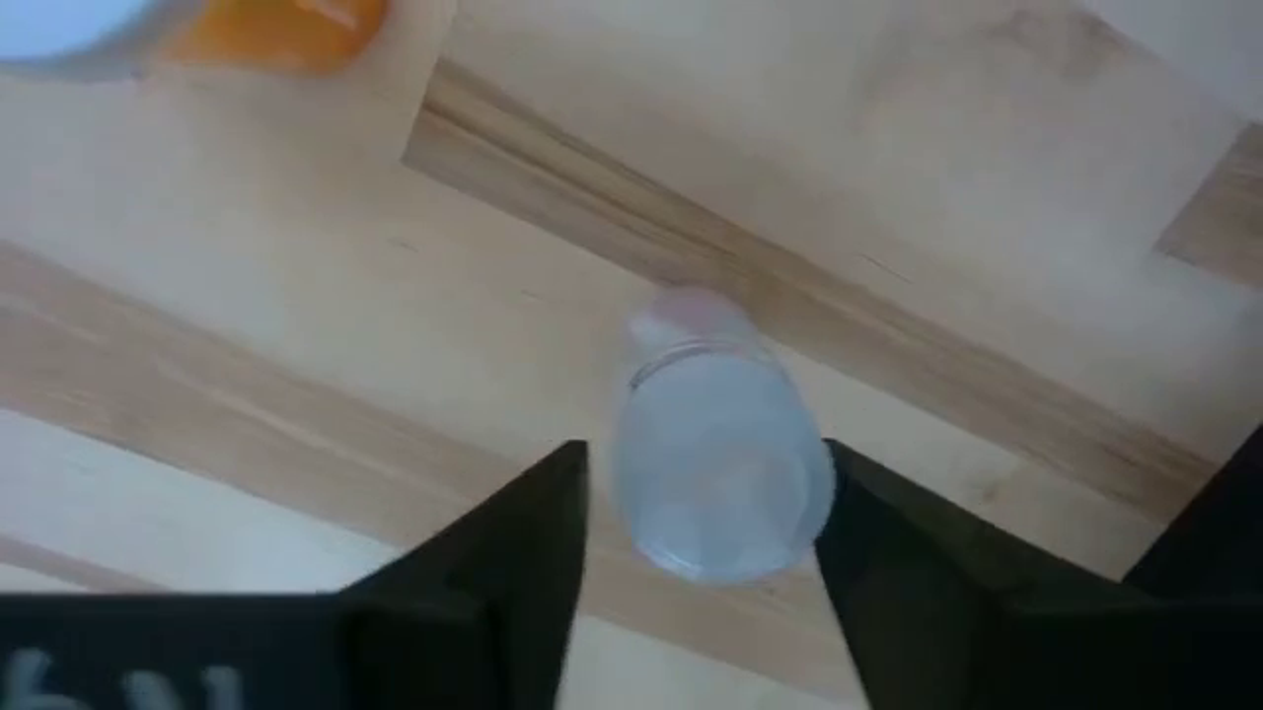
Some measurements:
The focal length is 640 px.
Next: the orange white-capped bottle @ column 68, row 38 or the white bottle @ column 721, row 454, which is closer to the camera?
The orange white-capped bottle
Does the white bottle @ column 721, row 454 stretch wider than 2.2 cm? True or false?
True
So how far is the white bottle @ column 721, row 454 from the orange white-capped bottle @ column 68, row 38? No need to be exact.
9 cm
